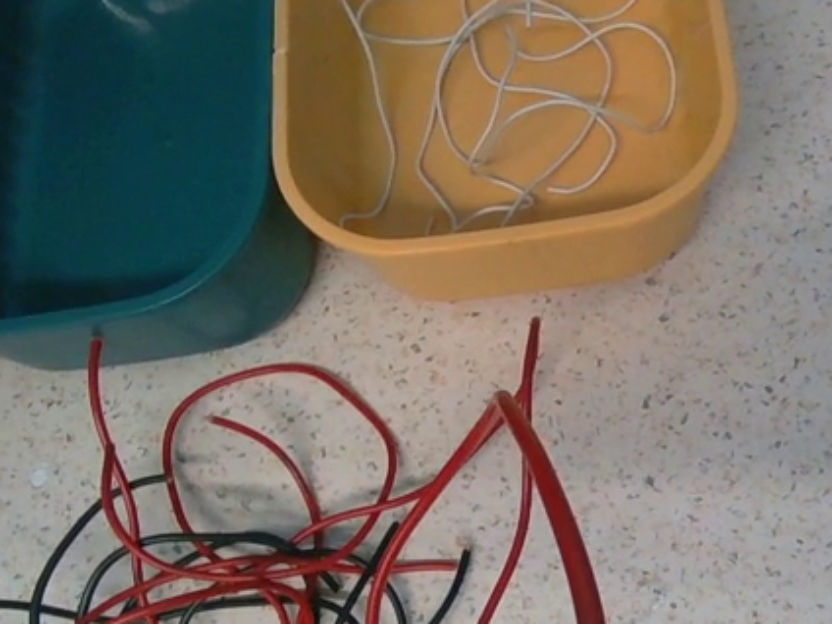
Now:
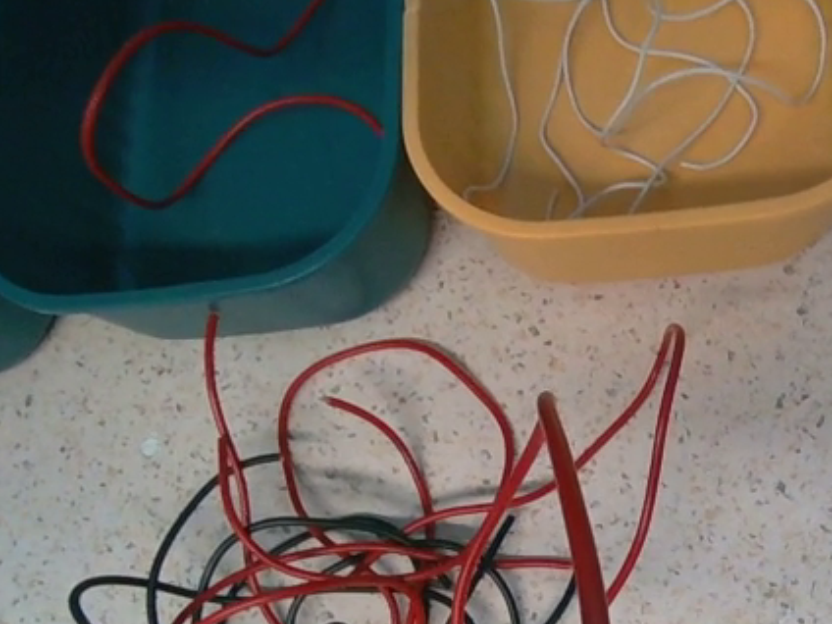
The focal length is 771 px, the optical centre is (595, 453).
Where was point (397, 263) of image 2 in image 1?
[278, 288]
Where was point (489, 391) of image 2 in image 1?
[374, 407]
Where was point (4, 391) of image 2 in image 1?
out of view
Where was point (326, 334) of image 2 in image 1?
[216, 360]
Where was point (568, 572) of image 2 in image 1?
[452, 572]
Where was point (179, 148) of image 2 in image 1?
[68, 189]
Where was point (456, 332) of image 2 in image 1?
[341, 353]
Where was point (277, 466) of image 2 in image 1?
[165, 486]
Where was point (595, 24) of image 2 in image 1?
[467, 66]
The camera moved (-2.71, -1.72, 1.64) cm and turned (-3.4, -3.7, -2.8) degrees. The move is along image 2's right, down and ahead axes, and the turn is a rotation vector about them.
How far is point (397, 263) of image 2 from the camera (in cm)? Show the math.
Same point in image 1: (278, 288)
Lens distortion: small
Corrected for the turn = (278, 288) rotated by (3.4, 3.7, 2.8) degrees = (340, 230)
Disparity in x = 340 − 397 = -57 px
Pixels from centre = 340 − 595 = -255 px
Depth = (focal length × move right − pixels from centre × move ahead) ÷ disparity = (771 × (-2.71) − (-255) × 1.64) ÷ (-57) = (-2089.41 − (-418.2)) ÷ (-57) = -1671.21 ÷ (-57) = 29.3 cm
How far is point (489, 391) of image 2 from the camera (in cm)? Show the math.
Same point in image 1: (374, 407)
Lens distortion: small
Corrected for the turn = (374, 407) rotated by (3.4, 3.7, 2.8) degrees = (429, 353)
Disparity in x = 429 − 489 = -60 px
Pixels from centre = 429 − 595 = -166 px
Depth = (focal length × move right − pixels from centre × move ahead) ÷ disparity = (771 × (-2.71) − (-166) × 1.64) ÷ (-60) = (-2089.41 − (-272.24)) ÷ (-60) = -1817.17 ÷ (-60) = 30.3 cm
